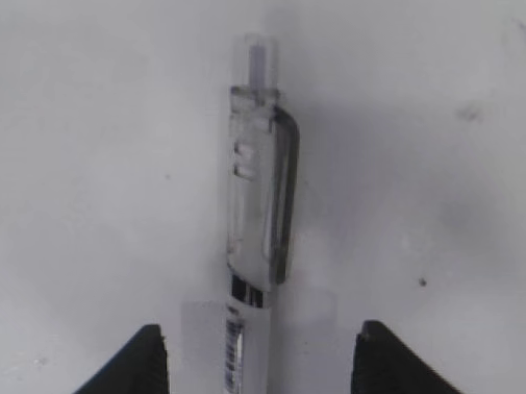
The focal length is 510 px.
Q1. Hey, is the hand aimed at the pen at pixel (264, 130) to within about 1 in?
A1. no

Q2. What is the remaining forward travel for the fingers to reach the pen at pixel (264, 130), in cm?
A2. 1.1

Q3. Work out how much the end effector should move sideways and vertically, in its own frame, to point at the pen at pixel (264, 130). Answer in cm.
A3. 0.2 right, 4.7 up

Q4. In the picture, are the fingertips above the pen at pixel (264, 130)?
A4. no

